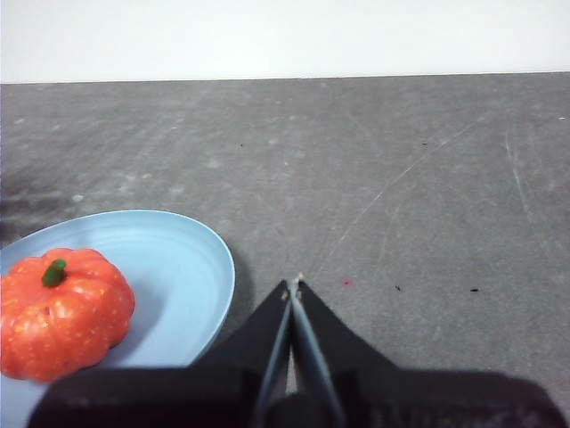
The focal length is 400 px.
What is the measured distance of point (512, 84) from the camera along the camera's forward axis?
2.054 ft

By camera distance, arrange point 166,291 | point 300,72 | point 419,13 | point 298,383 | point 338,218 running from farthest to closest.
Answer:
1. point 300,72
2. point 419,13
3. point 338,218
4. point 166,291
5. point 298,383

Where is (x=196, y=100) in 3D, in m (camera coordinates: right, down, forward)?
(-0.154, -0.181, 0.646)

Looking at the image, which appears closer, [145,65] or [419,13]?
[419,13]

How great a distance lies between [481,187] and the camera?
389mm

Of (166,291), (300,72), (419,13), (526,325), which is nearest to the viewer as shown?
(526,325)

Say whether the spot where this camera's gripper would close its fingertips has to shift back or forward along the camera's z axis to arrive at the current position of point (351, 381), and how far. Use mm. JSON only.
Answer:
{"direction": "back", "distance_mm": 72}

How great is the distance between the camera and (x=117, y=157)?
1.594 feet

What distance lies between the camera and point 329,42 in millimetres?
685

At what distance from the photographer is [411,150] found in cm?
46.2

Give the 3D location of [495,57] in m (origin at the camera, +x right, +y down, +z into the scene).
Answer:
(0.336, -0.257, 0.667)

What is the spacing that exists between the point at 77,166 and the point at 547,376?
1.591ft

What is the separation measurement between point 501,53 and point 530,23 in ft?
0.18

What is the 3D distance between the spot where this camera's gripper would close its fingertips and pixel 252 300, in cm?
16.1

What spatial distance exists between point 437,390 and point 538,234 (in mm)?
327

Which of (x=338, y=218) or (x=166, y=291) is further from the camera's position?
(x=338, y=218)

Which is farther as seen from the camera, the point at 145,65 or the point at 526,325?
the point at 145,65

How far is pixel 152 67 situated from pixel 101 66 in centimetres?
9.8

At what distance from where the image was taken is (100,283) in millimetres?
232

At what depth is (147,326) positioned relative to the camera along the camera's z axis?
0.878 feet

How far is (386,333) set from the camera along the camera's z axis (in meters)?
0.26

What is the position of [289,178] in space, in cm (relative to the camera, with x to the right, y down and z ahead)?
(-0.2, -3.6, 42.3)

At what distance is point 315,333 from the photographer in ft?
0.30

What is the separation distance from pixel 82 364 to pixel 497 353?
9.40 inches

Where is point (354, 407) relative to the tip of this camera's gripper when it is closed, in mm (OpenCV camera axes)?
(9, 3, -75)

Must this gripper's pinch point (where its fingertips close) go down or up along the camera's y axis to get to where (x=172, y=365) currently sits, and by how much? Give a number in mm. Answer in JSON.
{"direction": "down", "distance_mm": 66}

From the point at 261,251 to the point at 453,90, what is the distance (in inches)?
17.88
